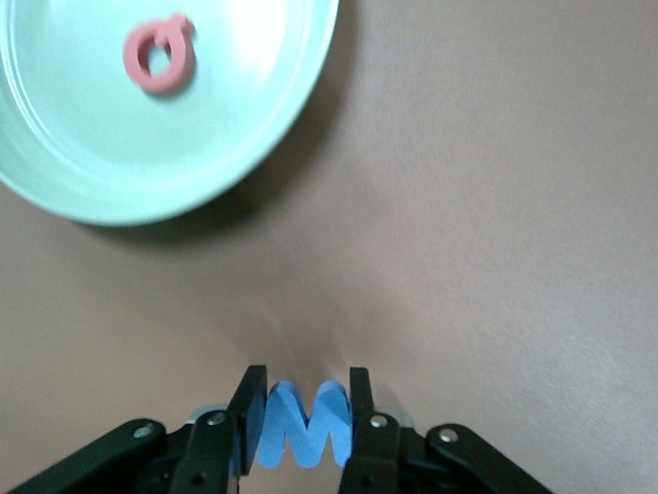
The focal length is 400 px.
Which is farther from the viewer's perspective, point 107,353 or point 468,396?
point 107,353

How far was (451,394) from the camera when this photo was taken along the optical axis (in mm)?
178

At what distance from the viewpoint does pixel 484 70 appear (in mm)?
169

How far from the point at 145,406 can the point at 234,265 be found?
90 millimetres

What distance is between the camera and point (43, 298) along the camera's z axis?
0.21 m

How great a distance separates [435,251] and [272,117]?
92 mm

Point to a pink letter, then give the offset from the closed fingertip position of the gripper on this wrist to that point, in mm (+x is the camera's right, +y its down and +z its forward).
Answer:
(159, 57), offset (-72, -155, 25)

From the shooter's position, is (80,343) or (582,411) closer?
(582,411)

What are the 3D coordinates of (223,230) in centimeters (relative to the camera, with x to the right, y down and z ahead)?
(-5.3, -1.0, 19.3)

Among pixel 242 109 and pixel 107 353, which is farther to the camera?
pixel 107 353

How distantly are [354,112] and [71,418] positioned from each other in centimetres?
21.9

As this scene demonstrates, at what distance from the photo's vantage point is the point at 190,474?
8.7cm

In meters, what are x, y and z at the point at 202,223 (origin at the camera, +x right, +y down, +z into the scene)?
(-0.064, -0.013, 0.195)

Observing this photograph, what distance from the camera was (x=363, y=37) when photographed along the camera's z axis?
0.581 ft

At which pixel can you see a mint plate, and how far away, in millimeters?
(258, 135), 174 millimeters

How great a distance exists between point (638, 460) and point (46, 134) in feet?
1.02

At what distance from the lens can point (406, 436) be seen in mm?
118

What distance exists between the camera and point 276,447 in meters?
0.14

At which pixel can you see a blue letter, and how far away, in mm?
(303, 424), 143 mm

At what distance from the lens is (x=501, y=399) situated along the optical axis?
174mm
